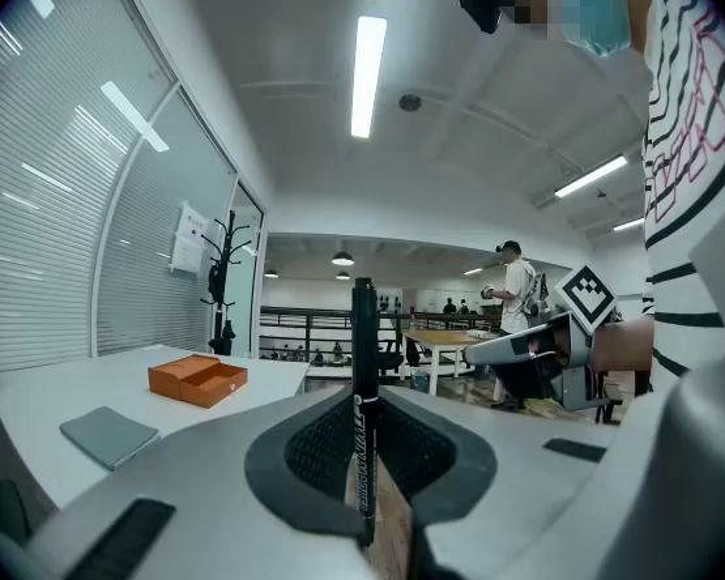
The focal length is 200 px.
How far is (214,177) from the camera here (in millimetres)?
1361

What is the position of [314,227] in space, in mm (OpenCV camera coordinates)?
(-722, -929, 2846)

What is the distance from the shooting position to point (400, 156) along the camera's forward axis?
3088mm

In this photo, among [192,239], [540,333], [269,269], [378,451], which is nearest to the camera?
[378,451]

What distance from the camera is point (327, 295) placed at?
470.4 centimetres

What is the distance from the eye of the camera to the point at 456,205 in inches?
123.33

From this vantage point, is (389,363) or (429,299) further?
(429,299)

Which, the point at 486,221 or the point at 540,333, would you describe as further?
the point at 486,221

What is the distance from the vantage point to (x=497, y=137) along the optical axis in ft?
7.342

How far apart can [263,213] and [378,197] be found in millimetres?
1772

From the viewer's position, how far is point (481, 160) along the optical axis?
275.3 cm

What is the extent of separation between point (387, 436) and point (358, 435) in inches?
0.60

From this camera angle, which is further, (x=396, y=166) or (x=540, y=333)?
(x=396, y=166)

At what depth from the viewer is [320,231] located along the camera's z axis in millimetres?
2850

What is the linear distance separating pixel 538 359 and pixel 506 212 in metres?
4.347

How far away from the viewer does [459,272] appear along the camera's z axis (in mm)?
4722

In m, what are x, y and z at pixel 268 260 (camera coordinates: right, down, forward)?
(-2.316, -0.729, 4.595)

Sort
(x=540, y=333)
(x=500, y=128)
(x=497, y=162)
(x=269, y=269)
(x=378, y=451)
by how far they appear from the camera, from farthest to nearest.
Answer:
(x=269, y=269) > (x=497, y=162) > (x=500, y=128) > (x=540, y=333) > (x=378, y=451)

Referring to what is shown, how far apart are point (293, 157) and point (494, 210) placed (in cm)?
376.6

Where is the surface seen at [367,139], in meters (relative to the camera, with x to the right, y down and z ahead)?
(0.080, -2.360, 2.664)

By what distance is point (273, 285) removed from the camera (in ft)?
14.980

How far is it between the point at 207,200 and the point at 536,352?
2.046 m

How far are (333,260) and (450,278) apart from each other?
9.469 feet
